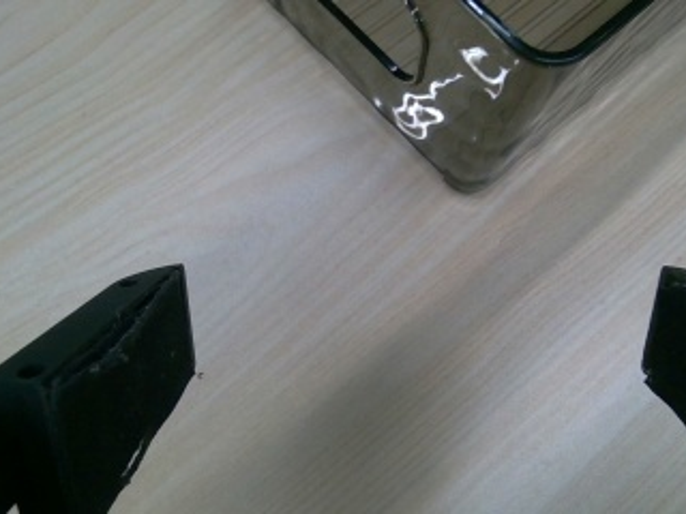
[INFO] spatial distance pixel <408, 435> to the basket @ <479, 101>: 106 mm
[INFO] shallower of the basket @ <479, 101> and pixel <408, 435>: the basket @ <479, 101>
[INFO] Distance (pixel <142, 354>, pixel <228, 135>): 124 mm
[INFO] pixel <88, 161> z distance from camera: 182 mm
[INFO] range pixel <301, 283> to pixel <545, 482>: 105 mm
